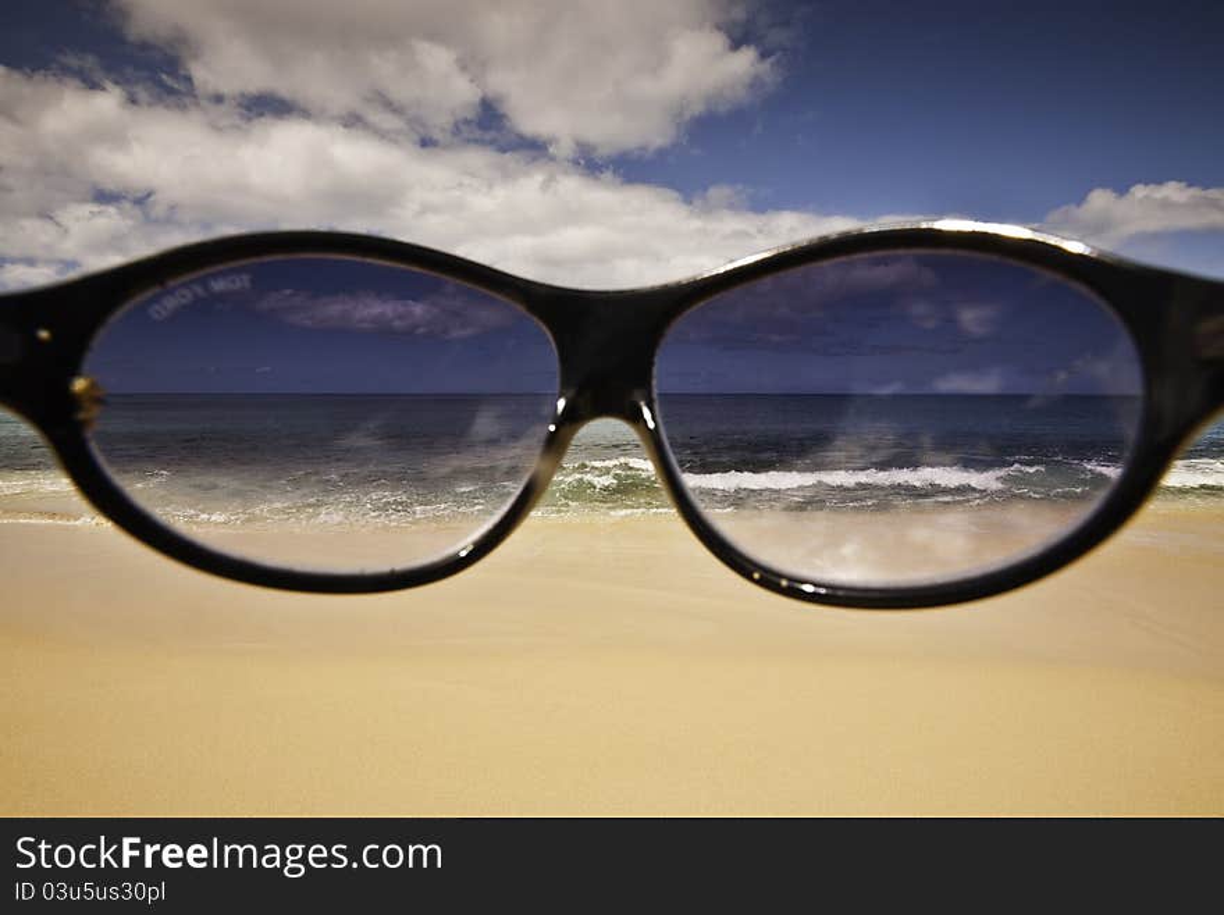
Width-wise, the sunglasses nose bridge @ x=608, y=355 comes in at 1.5 centimetres.
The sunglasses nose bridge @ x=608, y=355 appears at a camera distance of 9.1 centimetres.
